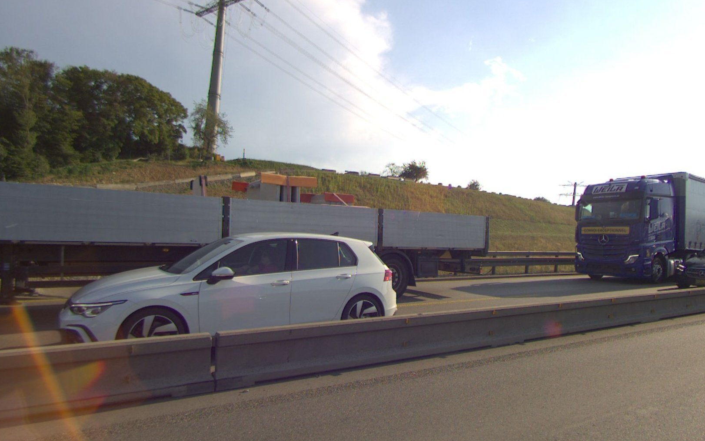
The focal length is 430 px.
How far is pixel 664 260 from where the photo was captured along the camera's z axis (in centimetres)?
1586

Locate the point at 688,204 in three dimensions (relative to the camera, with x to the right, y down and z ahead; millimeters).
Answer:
(13228, -613, 16835)

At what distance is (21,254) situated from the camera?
6.65 meters

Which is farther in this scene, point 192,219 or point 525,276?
point 525,276

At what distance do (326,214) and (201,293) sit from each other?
430cm

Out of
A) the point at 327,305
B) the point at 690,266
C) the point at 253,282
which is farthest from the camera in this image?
the point at 690,266

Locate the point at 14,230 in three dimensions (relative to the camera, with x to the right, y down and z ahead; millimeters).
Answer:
(-4869, 140, 6173)

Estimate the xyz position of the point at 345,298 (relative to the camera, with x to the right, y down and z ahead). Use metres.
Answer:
(-0.10, 1.00, 5.70)

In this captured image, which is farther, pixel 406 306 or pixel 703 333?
pixel 703 333

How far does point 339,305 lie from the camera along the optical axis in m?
5.64

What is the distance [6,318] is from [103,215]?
2.13 meters

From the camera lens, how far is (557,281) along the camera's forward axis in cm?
1401

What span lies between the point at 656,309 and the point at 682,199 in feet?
36.8

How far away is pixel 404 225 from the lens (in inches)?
387

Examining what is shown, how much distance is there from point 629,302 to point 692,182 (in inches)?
507

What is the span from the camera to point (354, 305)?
18.9 feet

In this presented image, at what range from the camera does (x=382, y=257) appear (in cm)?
621

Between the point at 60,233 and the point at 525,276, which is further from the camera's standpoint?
the point at 525,276

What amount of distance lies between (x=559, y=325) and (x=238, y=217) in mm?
5684

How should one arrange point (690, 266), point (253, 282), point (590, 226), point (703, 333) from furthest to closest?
point (590, 226) > point (690, 266) > point (703, 333) > point (253, 282)

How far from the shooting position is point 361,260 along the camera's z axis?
6013mm

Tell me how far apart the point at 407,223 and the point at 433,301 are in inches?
70.2

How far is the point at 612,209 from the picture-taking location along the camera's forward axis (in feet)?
57.3
